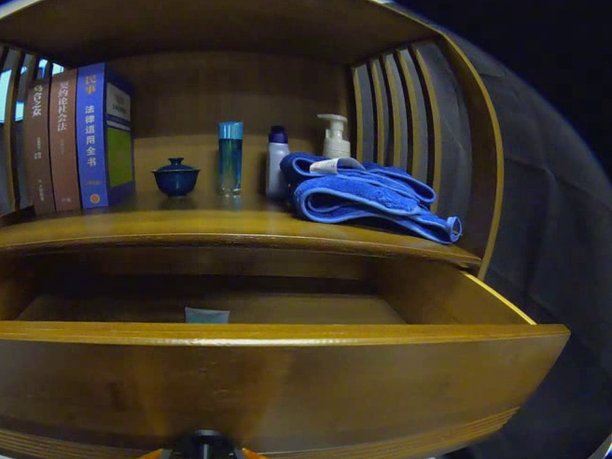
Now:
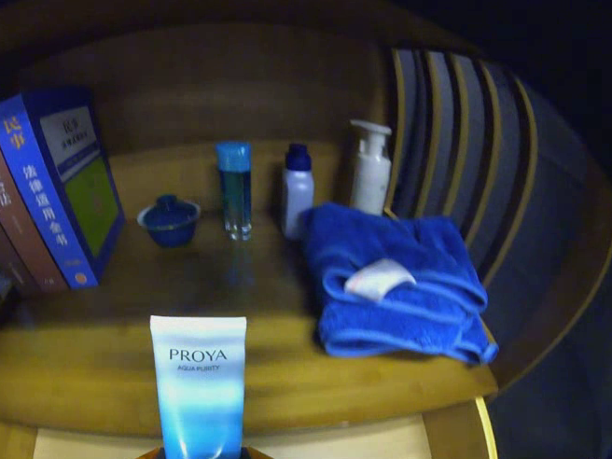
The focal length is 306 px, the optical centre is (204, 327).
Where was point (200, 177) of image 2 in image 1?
[202, 160]
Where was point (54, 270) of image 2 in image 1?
[75, 188]
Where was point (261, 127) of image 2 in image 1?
[252, 126]
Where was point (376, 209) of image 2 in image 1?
hidden
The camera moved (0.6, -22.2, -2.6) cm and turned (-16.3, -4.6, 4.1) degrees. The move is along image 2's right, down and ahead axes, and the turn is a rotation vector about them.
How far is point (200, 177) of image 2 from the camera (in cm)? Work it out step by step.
Match in image 1: (202, 160)
Lens distortion: too large to triangulate
Estimated depth ≈ 38.8 cm
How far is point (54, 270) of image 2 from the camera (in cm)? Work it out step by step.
Match in image 1: (75, 188)
Lens distortion: too large to triangulate
Estimated depth ≈ 32.1 cm
